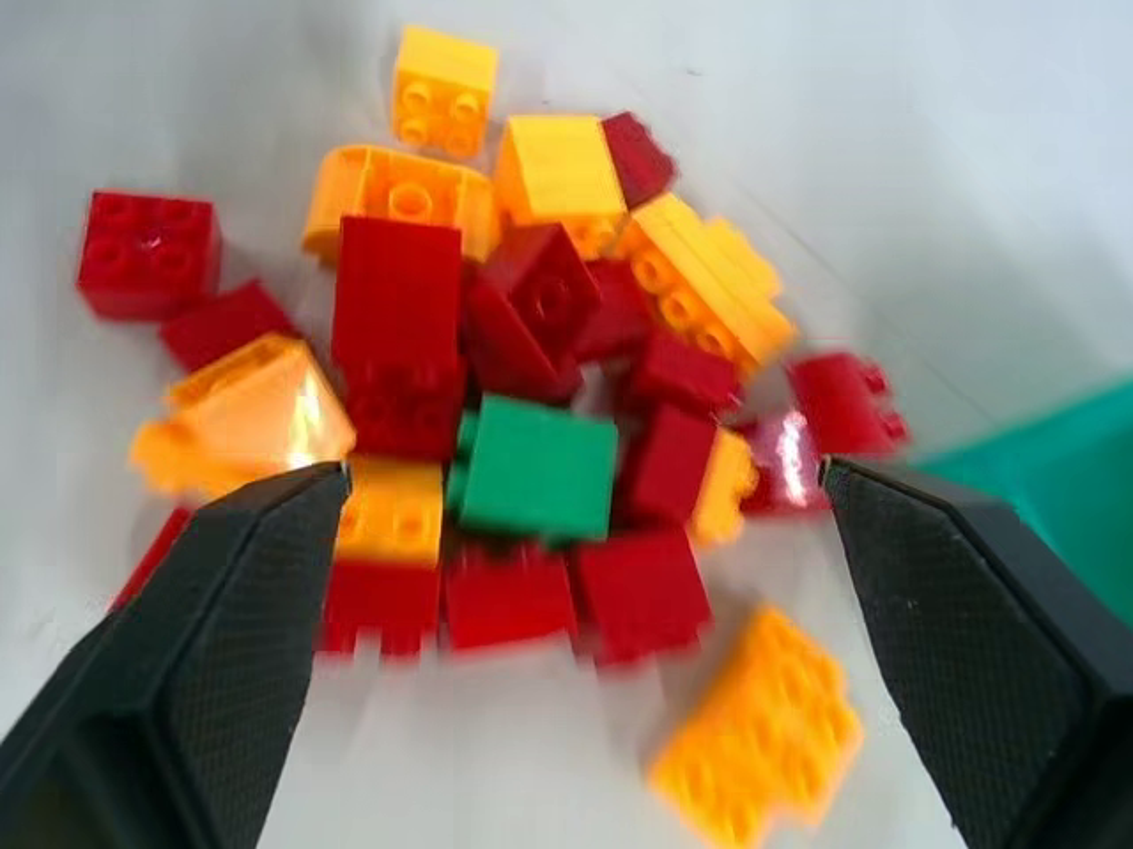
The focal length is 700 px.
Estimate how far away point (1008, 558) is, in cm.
6.7
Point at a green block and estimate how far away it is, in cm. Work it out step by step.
Location: (533, 467)
Endpoints: (458, 458), (614, 480)
Size in the image = √((614 - 458)² + (480 - 458)²) = 158 px
True size ≈ 3.9 cm
Depth = focal length × true size / size in the image = 700 × 3.9 / 158 = 17.3 cm
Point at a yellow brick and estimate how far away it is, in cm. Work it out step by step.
Location: (443, 71)
Endpoints: (428, 146), (455, 38)
Size in the image = √((455 - 428)² + (146 - 38)²) = 111 px
True size ≈ 3.2 cm
Depth = focal length × true size / size in the image = 700 × 3.2 / 111 = 20.2 cm
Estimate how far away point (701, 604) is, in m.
0.17
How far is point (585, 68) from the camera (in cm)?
24.8
